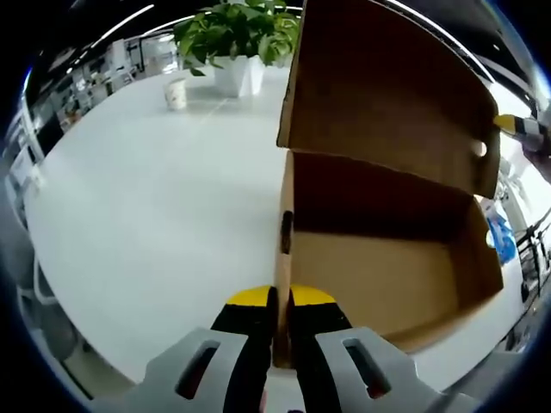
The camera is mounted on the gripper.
Question: Which one is closer to the lens, the brown cardboard shoe box at <387, 284> or the small cup at <176, 93>, in this image?
a) the brown cardboard shoe box
b) the small cup
Answer: a

Question: Which object has the greater depth, the surface at <149, 204> or the surface at <273, 59>?
a) the surface at <273, 59>
b) the surface at <149, 204>
Answer: a

Question: Please estimate how far the white table at <146, 215> lies from the small cup at <176, 93>.
a) 35 centimetres
b) 53 centimetres
Answer: a

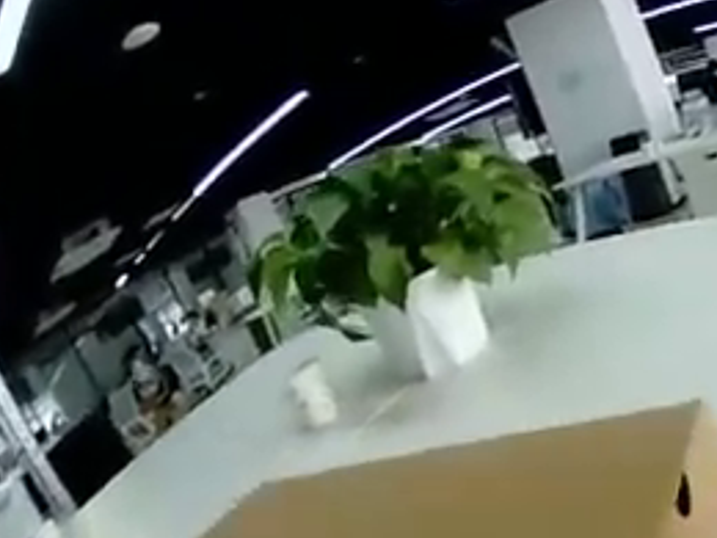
Question: Which one is closer to the lens, the surface at <183, 277> or the surface at <268, 293>, in this image?
a) the surface at <183, 277>
b) the surface at <268, 293>
Answer: b

Question: Which object has the greater depth, the surface at <219, 302> or the surface at <97, 429>?
a) the surface at <219, 302>
b) the surface at <97, 429>
Answer: a

Question: Please estimate how far the surface at <219, 302> lies from the surface at <268, 293>.
a) 591 centimetres
b) 1131 centimetres
Answer: a

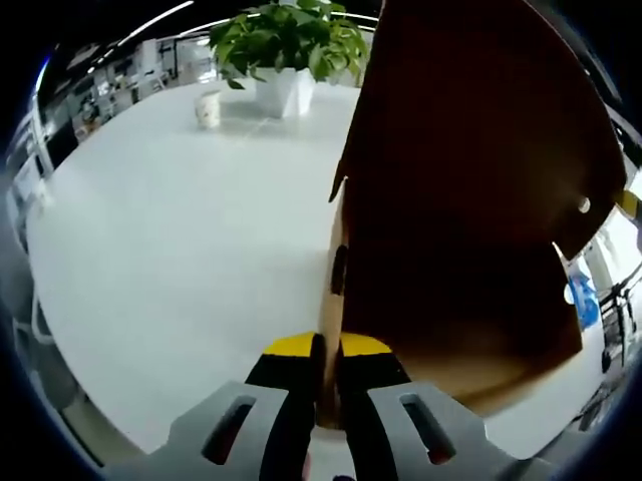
Question: Which one is closer to the lens, the surface at <489, 353> or the surface at <333, 154>, in this image?
a) the surface at <489, 353>
b) the surface at <333, 154>
Answer: a

Question: Which object has the greater depth, the surface at <180, 178> or the surface at <203, 274>?
a) the surface at <180, 178>
b) the surface at <203, 274>
Answer: a

Question: Please estimate how far the surface at <180, 178> lies from the surface at <236, 359>.
a) 28 centimetres
b) 16 centimetres
Answer: a

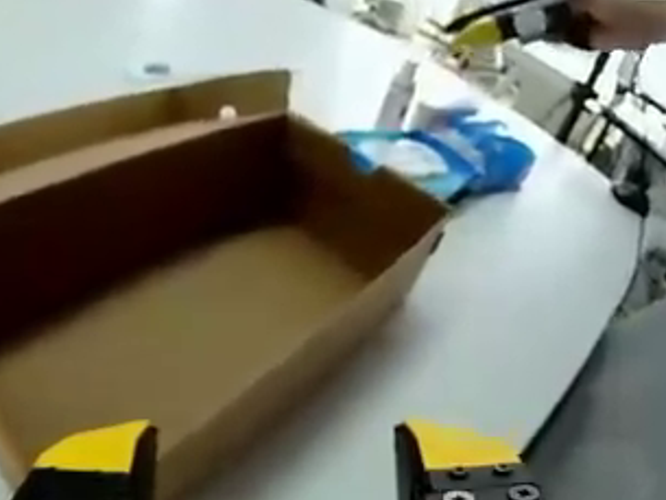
Question: Which one is closer to the lens, the open brown cardboard shoe box at <156, 269> or the surface at <243, 496>, in this image?
a) the open brown cardboard shoe box at <156, 269>
b) the surface at <243, 496>
Answer: b

Question: Which object has the greater depth, the surface at <79, 199> or the surface at <385, 424>?
a) the surface at <79, 199>
b) the surface at <385, 424>
Answer: b

Question: Please estimate how far the surface at <79, 199> lies from the open brown cardboard shoe box at <156, 269>.
a) 27 centimetres
b) 8 centimetres
c) 47 centimetres
d) 15 centimetres
Answer: b

